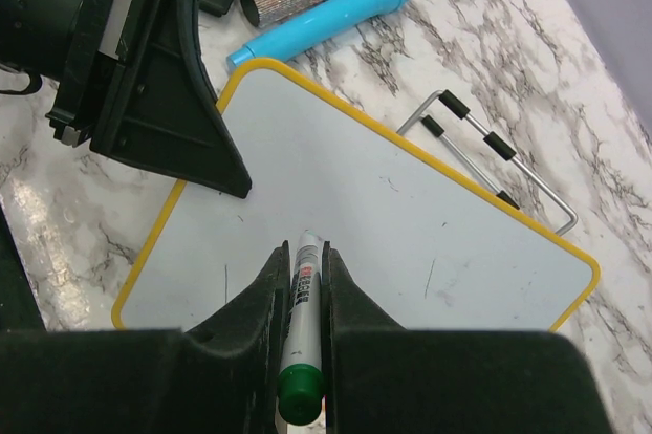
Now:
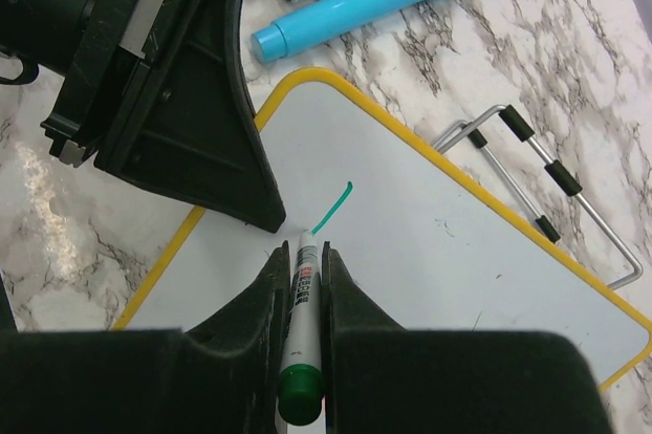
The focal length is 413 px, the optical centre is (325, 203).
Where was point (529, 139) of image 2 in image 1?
[467, 117]
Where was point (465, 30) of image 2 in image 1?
[416, 38]
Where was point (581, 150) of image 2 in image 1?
[532, 131]
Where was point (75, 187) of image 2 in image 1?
[85, 197]
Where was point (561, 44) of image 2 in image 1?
[504, 42]
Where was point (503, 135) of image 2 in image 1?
[459, 125]
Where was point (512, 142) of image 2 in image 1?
[467, 129]
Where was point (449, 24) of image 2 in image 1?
[400, 34]
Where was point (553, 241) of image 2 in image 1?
[514, 212]
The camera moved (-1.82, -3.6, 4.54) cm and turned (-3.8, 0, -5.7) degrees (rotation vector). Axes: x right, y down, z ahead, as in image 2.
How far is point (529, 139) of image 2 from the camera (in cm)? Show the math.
In image 1: (467, 117)
Lens distortion: small
Corrected for the turn = (467, 117) rotated by (3.8, 0, 5.7) degrees = (478, 103)
Disparity in x = 478 − 529 = -51 px
Pixels from centre = 478 − 325 = 153 px
Depth = (focal length × move right − pixels from centre × move ahead) / disparity = (413 × (-1.82) − 153 × 4.54) / (-51) = (-751.66 − 694.62) / (-51) = -1446.28 / (-51) = 28.4 cm
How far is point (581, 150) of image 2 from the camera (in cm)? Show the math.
In image 1: (532, 131)
Lens distortion: small
Corrected for the turn = (532, 131) rotated by (3.8, 0, 5.7) degrees = (542, 124)
Disparity in x = 542 − 581 = -39 px
Pixels from centre = 542 − 325 = 217 px
Depth = (focal length × move right − pixels from centre × move ahead) / disparity = (413 × (-1.82) − 217 × 4.54) / (-39) = (-751.66 − 985.18) / (-39) = -1736.84 / (-39) = 44.5 cm
